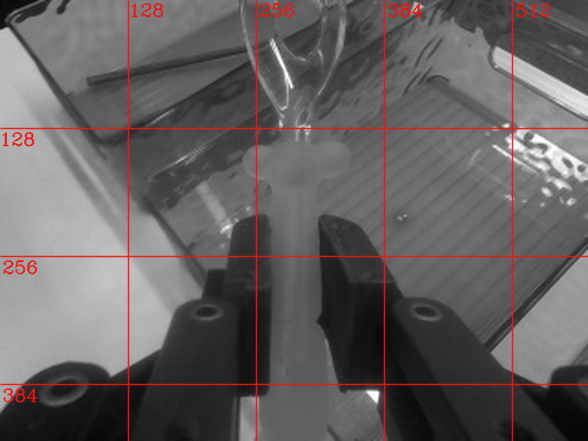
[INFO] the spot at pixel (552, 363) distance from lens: 22.9 cm.
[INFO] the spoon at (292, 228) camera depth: 8.1 cm.
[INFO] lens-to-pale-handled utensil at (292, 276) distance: 8.3 cm.
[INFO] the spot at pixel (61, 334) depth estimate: 22.7 cm.
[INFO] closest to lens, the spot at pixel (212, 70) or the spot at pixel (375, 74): The spot at pixel (375, 74).
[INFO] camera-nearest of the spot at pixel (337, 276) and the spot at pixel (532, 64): The spot at pixel (337, 276).
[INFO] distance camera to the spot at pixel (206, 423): 4.5 cm.
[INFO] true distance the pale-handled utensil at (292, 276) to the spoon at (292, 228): 1.0 cm.
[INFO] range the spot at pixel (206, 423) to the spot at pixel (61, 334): 22.7 cm.
